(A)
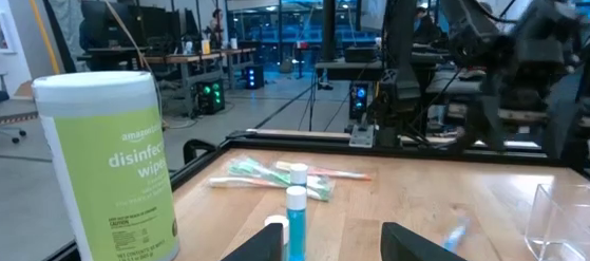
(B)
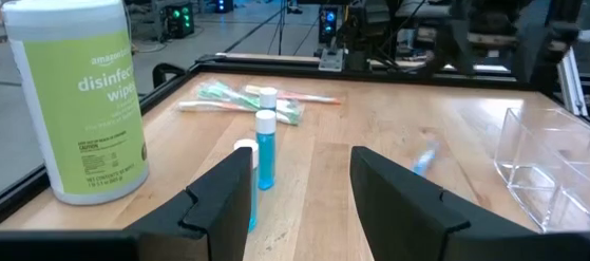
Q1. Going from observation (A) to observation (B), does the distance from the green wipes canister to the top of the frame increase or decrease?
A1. Decrease.

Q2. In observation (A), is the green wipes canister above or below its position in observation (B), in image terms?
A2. Below.

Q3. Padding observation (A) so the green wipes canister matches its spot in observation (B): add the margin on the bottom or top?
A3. Bottom.

